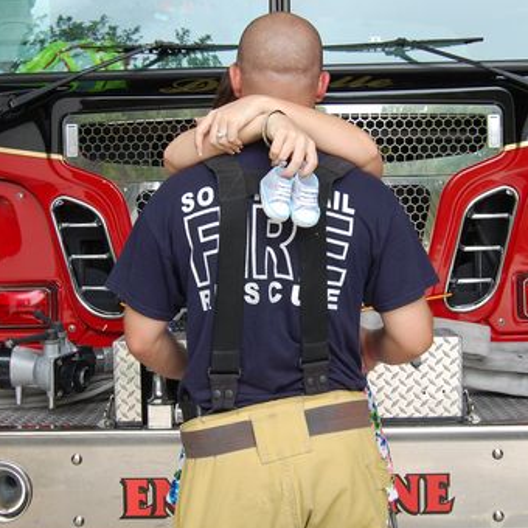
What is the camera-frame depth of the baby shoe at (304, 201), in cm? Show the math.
Edges: (304, 176), (306, 228)
True size across the view ~ 9.2 cm
Size in pixels = sqrt((306 - 304)**2 + (228 - 176)**2) = 52 px
Focal length ~ 1250 px
Distance = focal length * true size / size in pixels = 1250 * 9.2 / 52 = 221.2 cm
